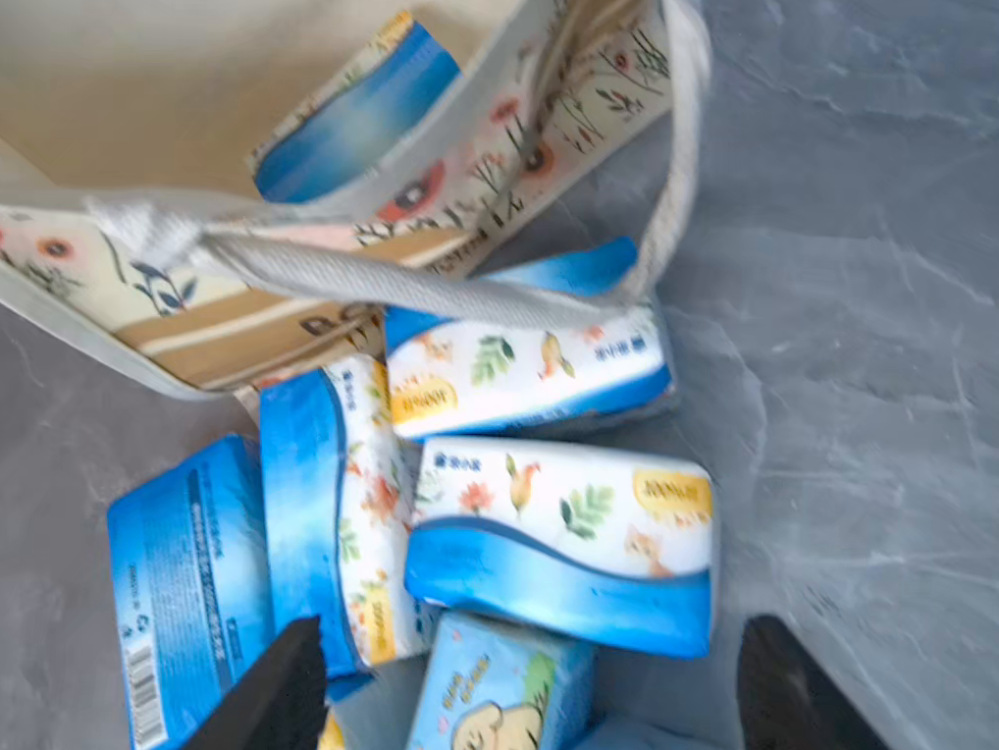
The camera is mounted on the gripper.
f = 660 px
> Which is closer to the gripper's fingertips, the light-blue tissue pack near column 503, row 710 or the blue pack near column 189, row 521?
The light-blue tissue pack.
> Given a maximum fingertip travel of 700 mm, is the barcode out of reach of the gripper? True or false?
False.
